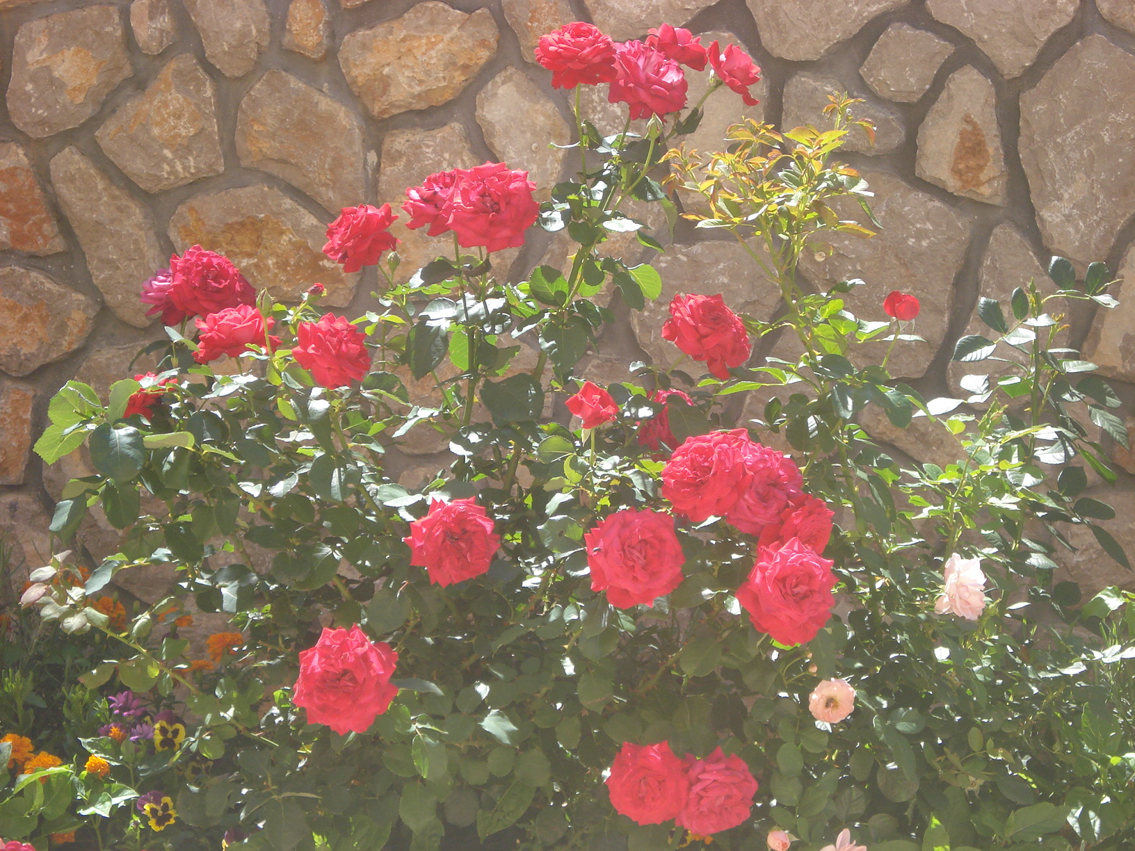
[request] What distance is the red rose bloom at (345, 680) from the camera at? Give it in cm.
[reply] 95.6 centimetres
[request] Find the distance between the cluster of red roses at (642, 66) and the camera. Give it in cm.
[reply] 107.8 centimetres
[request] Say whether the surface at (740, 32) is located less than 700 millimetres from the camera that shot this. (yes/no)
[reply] No
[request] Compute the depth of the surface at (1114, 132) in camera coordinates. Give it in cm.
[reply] 148.9 centimetres
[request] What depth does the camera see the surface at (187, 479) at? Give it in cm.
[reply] 103.5 centimetres
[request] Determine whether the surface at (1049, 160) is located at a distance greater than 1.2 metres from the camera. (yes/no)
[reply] Yes
